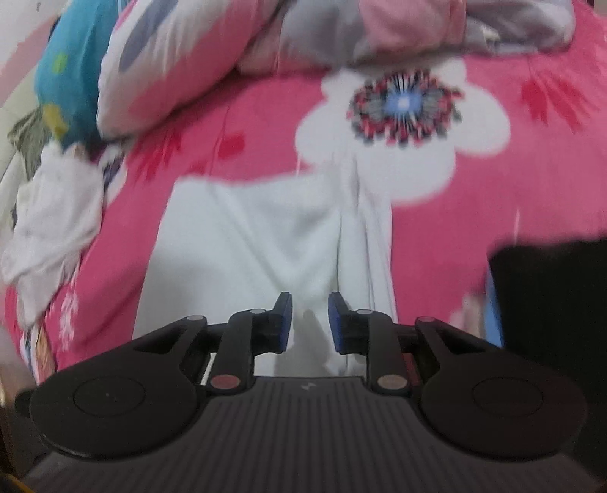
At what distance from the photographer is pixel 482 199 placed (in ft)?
0.647

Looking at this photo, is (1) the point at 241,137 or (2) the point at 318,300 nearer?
(2) the point at 318,300

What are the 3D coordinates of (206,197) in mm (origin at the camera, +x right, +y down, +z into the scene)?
(-100, -40, 265)

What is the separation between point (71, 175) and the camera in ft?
1.248

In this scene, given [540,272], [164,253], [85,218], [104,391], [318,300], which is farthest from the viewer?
[85,218]

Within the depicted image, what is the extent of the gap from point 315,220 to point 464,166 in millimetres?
141

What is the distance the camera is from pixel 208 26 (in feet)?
0.878

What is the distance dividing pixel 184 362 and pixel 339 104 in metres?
0.312

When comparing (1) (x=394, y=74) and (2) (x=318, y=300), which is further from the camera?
(1) (x=394, y=74)

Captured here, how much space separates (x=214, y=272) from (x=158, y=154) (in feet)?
1.059

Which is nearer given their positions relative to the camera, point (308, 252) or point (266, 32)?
point (308, 252)

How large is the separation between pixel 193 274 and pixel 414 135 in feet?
0.776

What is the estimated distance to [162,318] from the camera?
21.2cm

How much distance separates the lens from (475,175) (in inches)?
8.17

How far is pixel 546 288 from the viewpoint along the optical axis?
0.092 metres

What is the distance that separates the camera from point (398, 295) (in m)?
0.193

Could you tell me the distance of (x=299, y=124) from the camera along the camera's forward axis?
1.027 feet

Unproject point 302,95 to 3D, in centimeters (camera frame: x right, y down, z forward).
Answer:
(-0.9, -18.4, 33.5)

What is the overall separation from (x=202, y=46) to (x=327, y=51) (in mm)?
164

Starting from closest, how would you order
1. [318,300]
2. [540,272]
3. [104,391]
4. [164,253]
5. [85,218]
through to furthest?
[104,391] → [540,272] → [318,300] → [164,253] → [85,218]

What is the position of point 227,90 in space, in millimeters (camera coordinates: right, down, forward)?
(-134, -243, 407)

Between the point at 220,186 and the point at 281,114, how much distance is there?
0.445ft

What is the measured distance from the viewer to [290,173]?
0.284 meters
